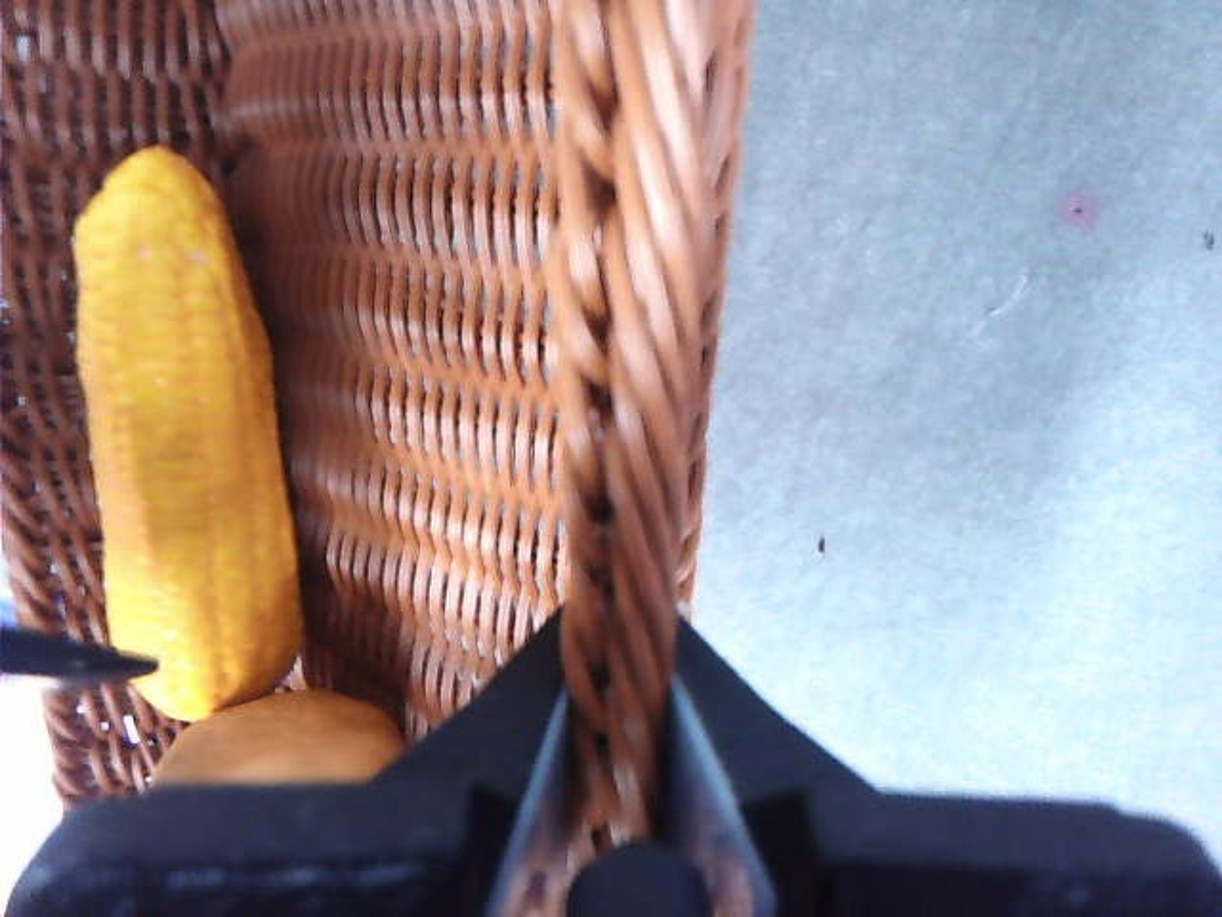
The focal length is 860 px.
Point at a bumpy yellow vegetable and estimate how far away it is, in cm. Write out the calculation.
Location: (172, 342)
Edge pixels: (151, 150), (215, 710)
Size in pixels = √((215 − 151)² + (710 − 150)²) = 564 px
Real size ≈ 13.1 cm
Depth = focal length × real size / size in pixels = 860 × 13.1 / 564 = 20.0 cm
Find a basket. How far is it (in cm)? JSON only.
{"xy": [478, 190], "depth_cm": 17.4}
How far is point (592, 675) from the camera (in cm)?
10.1
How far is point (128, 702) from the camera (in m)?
0.23
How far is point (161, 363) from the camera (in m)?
0.19
